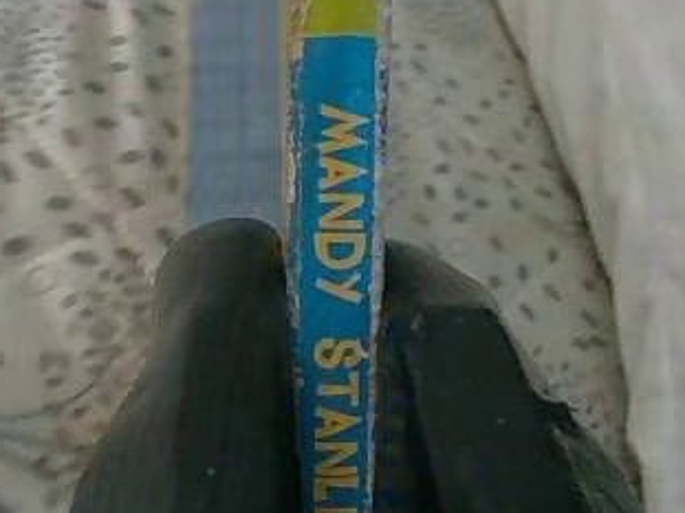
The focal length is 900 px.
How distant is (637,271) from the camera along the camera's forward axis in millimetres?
336

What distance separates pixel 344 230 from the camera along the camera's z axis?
0.073m

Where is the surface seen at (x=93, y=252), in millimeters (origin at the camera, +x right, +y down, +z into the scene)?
(-75, -1, 264)

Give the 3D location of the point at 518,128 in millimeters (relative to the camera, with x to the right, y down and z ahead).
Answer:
(86, -62, 444)

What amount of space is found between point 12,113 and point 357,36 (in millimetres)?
235

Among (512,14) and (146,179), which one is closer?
(146,179)

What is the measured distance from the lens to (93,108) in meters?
0.299

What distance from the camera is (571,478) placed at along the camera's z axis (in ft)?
0.207

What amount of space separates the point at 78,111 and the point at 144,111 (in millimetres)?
25

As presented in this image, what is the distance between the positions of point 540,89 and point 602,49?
0.057 m

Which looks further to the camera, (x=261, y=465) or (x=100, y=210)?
(x=100, y=210)

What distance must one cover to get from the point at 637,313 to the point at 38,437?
214mm

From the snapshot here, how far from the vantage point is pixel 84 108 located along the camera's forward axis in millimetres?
296

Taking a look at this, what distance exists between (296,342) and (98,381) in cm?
18.1

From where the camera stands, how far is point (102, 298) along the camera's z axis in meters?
0.257

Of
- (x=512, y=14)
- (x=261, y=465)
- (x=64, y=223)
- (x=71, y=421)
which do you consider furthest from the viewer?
(x=512, y=14)

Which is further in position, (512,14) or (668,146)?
(512,14)

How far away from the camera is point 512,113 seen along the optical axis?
0.449 m

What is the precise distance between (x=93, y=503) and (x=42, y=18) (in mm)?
286

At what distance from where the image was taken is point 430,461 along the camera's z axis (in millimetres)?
63

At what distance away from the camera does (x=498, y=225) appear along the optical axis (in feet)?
1.268

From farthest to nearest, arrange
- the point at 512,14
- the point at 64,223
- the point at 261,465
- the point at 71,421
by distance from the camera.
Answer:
1. the point at 512,14
2. the point at 64,223
3. the point at 71,421
4. the point at 261,465

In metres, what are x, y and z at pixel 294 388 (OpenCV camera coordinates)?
(-0.004, 0.011, 0.073)
